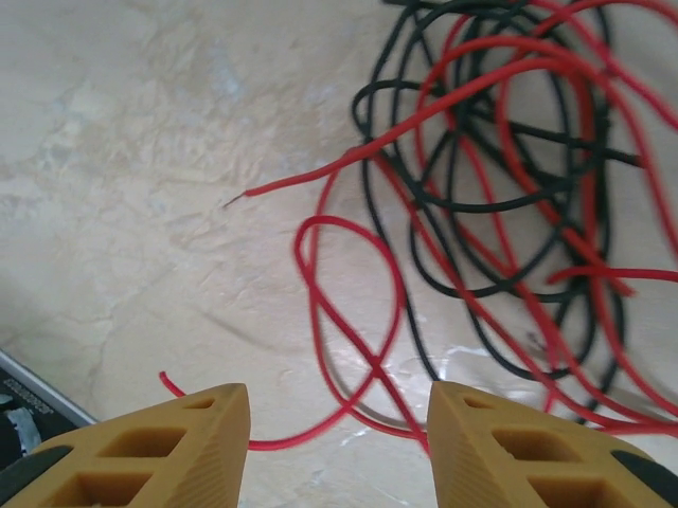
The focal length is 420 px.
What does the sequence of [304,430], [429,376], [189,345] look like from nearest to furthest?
[429,376] → [304,430] → [189,345]

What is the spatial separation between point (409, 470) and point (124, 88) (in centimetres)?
24.7

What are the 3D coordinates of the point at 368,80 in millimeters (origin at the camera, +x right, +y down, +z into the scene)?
(14, -74, 182)

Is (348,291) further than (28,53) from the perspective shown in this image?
No

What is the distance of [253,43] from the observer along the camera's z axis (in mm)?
201

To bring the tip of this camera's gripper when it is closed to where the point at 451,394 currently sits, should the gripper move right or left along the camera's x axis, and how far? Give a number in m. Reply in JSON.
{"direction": "right", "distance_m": 0.022}

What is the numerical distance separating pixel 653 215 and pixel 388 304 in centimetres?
10.3

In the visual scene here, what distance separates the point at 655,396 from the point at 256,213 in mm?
176

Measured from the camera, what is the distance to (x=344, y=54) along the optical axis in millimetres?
185

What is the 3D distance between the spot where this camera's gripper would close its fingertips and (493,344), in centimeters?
9.6

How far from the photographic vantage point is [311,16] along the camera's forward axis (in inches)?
7.47

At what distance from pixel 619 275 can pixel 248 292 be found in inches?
6.19

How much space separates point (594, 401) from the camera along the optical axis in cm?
15.4

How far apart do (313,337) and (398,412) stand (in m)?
0.051

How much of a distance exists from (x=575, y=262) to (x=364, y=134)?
9.8cm

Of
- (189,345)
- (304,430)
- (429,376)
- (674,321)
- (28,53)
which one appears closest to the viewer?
(674,321)

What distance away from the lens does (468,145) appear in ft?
0.543

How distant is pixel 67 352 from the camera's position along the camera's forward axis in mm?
261

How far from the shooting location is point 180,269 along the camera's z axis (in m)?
0.225

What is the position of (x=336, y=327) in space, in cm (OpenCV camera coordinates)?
(0.0, 3.5, 19.3)

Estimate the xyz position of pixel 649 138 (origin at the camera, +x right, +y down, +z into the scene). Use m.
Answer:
(0.110, -0.040, 0.145)

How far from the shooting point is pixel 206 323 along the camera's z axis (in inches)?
8.66

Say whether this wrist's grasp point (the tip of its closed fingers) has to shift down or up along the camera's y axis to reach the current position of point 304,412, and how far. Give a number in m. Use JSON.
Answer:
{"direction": "down", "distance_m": 0.044}

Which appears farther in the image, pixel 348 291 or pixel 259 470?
pixel 259 470

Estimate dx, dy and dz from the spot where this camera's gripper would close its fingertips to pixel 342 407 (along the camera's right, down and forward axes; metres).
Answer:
(0.002, 0.038, 0.098)

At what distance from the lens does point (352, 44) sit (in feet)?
0.602

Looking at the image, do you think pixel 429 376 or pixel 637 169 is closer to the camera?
pixel 637 169
